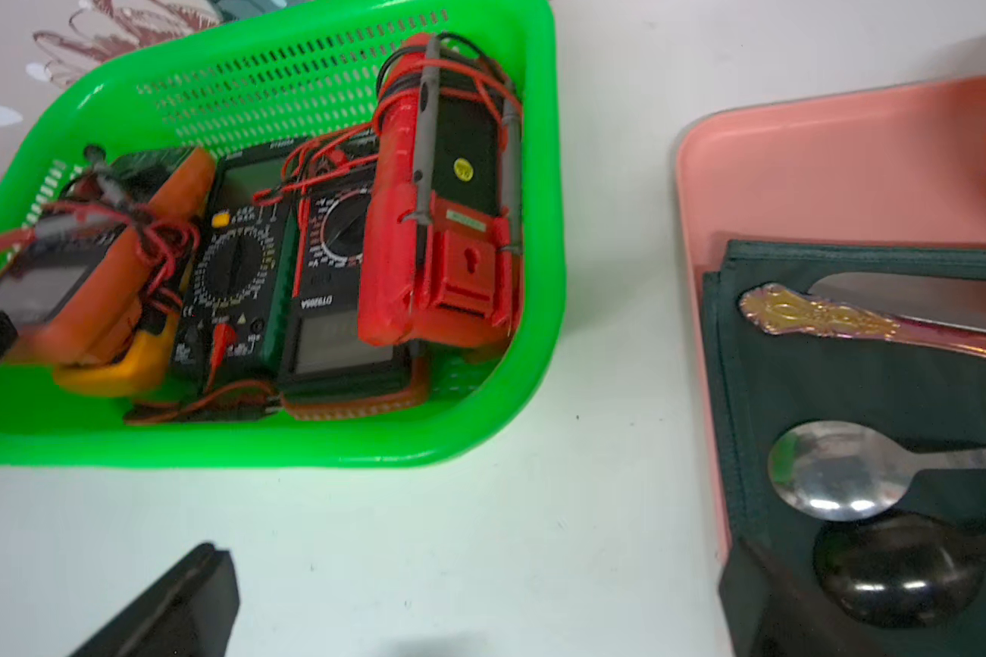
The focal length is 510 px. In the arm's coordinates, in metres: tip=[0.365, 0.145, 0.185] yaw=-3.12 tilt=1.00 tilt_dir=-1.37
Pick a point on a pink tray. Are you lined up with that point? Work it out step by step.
Pink tray: at (847, 141)
Spot straight below the gripper: (578, 579)
Offset right in the image ≈ 0.171 m
Offset up in the image ≈ 0.204 m
Image right, in the arm's axes = (cos(yaw), sin(yaw)) = (cos(-3.12), sin(-3.12)) = (-1.000, -0.022)
Image up, in the arm's axes = (-sin(yaw), cos(yaw)) = (0.022, -1.000)
Move = offset right · image right + offset up · image up = 0.171 · (-1.000, -0.022) + 0.204 · (0.022, -1.000) = (-0.167, -0.208) m
New position = tip + move = (0.365, 0.145) + (-0.167, -0.208) = (0.198, -0.063) m
Length of the move = √((-0.167)² + (-0.208)²) = 0.267 m
Lined up (within 0.02 m)? 0.267 ≥ 0.02, so no
